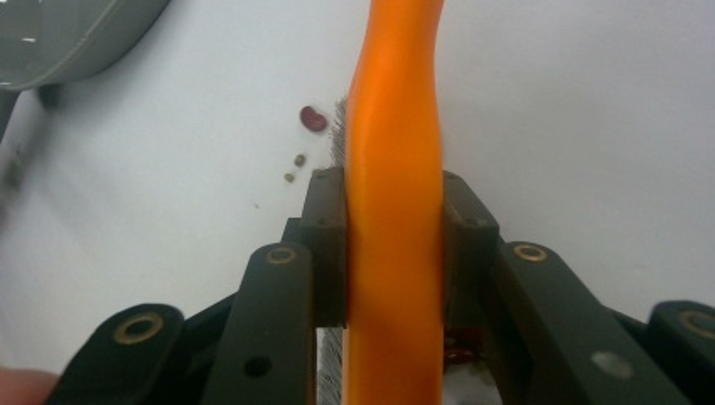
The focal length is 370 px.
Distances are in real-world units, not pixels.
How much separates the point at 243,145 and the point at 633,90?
0.158m

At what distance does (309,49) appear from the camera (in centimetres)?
17.1

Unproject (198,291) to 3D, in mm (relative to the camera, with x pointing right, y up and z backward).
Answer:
(-79, -44, -182)

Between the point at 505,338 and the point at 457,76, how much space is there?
0.103 m

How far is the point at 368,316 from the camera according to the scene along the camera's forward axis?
78mm

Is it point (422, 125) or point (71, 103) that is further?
point (71, 103)

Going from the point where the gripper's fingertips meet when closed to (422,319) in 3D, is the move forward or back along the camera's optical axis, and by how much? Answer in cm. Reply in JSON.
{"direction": "back", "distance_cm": 3.3}

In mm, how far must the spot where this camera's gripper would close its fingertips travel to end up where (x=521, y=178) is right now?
52

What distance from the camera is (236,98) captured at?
0.186 m

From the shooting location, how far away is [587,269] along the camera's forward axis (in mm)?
114

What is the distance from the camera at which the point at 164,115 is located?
20.8 cm

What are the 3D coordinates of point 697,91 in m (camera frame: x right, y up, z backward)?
(0.101, 0.033, -0.109)

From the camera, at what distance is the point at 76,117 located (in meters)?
0.246

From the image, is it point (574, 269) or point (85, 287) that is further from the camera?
point (85, 287)

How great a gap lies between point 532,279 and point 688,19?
4.33 inches

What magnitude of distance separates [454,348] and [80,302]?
0.729 ft

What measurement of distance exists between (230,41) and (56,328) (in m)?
0.206

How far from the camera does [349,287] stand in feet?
0.257

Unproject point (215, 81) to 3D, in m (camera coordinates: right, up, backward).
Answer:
(-0.075, 0.064, -0.194)

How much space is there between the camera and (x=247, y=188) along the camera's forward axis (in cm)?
17.6

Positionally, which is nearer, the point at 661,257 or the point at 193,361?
the point at 193,361

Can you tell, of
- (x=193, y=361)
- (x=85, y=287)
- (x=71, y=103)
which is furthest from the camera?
(x=71, y=103)

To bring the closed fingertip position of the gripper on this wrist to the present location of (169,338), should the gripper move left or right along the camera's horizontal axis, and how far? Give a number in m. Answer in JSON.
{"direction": "left", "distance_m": 0.038}

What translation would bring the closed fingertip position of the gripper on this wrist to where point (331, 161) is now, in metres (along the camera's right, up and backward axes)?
(-0.020, 0.024, -0.045)

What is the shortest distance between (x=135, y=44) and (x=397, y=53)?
226 mm

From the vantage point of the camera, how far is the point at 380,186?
0.244 ft

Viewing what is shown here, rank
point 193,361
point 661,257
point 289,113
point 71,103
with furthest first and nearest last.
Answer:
point 71,103 → point 289,113 → point 661,257 → point 193,361
